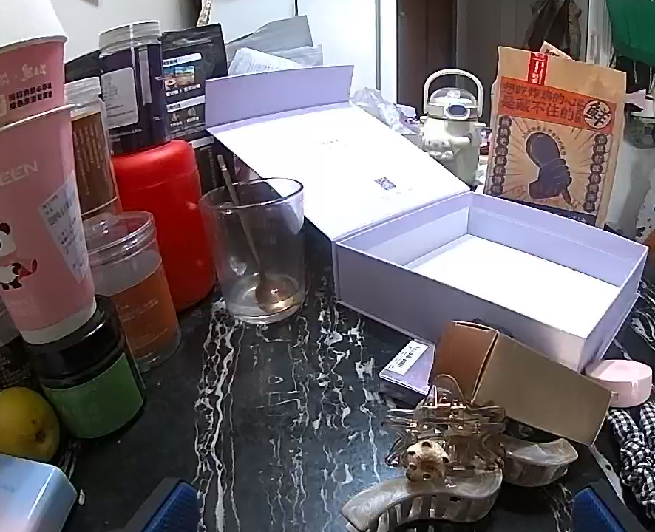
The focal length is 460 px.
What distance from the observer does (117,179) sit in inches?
13.72

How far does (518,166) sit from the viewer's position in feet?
1.619

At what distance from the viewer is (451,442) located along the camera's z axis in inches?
7.35

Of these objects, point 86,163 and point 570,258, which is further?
point 570,258

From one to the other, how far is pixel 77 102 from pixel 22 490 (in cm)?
25.6

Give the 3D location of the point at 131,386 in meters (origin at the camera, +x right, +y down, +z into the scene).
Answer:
(-0.137, 0.077, 0.285)

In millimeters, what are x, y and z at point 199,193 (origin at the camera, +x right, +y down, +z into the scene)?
(-118, -69, 405)

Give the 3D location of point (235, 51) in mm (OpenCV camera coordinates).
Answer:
(-166, -379, 722)

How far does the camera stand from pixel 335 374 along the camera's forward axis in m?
0.320

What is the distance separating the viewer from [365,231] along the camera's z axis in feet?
1.346

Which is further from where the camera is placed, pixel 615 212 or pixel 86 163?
pixel 615 212

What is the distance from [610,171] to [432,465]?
0.433 meters

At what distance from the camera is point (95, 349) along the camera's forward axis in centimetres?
25.7

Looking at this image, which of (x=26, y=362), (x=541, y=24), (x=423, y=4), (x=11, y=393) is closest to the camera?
(x=11, y=393)

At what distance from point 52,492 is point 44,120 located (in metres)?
0.202

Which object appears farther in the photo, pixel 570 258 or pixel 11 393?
pixel 570 258

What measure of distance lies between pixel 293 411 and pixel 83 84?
28.1 cm

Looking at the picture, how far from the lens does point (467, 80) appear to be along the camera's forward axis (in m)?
0.673

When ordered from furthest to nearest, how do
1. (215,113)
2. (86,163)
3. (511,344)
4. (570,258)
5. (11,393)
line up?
1. (215,113)
2. (570,258)
3. (86,163)
4. (11,393)
5. (511,344)

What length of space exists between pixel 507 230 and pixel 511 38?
2.877 meters

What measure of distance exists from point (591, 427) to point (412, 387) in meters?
0.115

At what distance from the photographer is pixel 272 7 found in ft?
3.429

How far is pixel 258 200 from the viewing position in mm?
414
